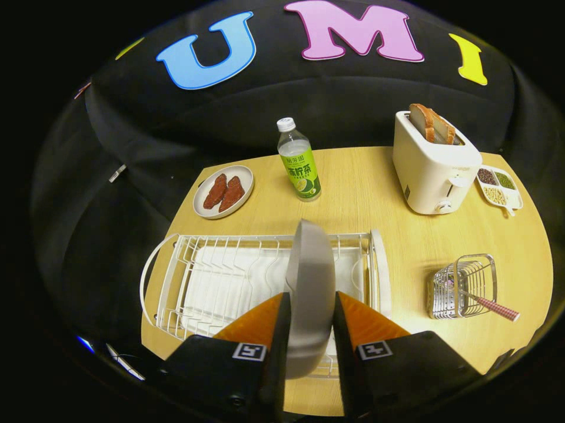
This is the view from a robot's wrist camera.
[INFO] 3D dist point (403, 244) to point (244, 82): 59.6 cm
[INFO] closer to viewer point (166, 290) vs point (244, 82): point (166, 290)
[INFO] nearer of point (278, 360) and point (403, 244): point (278, 360)
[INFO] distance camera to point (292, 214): 41.9 cm
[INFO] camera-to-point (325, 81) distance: 38.9 cm
